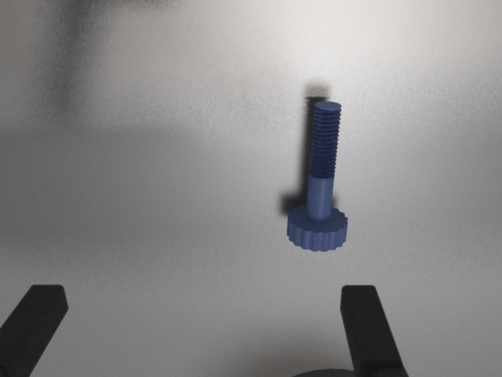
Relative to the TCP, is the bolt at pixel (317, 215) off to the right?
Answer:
Yes.
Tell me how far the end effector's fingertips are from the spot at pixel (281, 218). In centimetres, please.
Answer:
I'd put it at 8.9 cm.
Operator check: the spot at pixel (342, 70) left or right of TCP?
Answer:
Confirmed: right.
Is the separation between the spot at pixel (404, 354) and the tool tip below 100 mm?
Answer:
No.
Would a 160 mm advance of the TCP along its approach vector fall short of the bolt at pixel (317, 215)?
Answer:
No.
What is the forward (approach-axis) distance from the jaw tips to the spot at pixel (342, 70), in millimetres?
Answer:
82 mm in the pointing direction.
